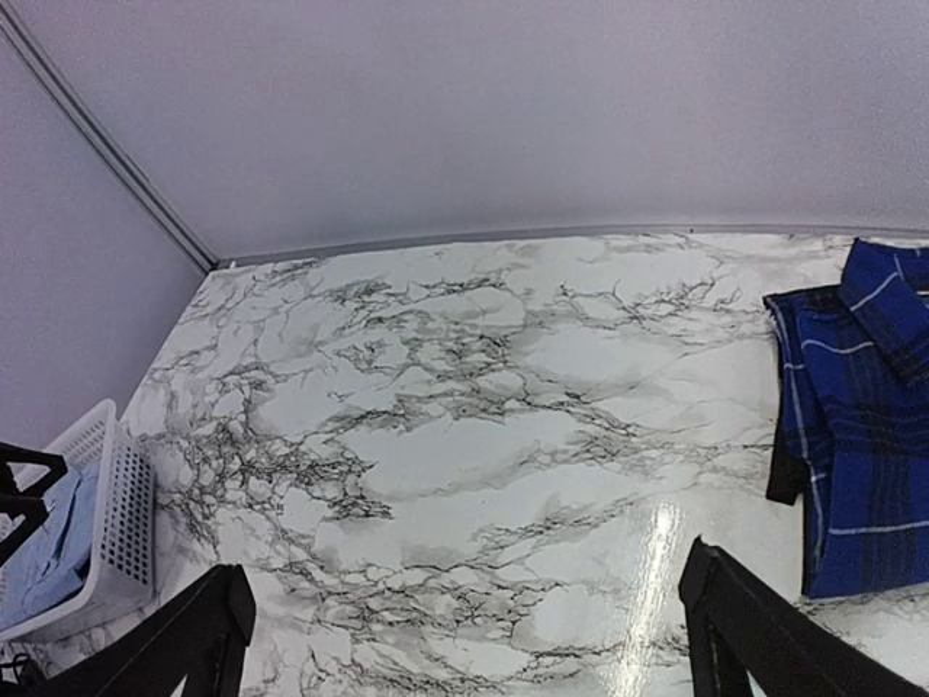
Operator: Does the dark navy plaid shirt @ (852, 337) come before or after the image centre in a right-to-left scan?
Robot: before
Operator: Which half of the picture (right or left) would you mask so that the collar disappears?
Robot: right
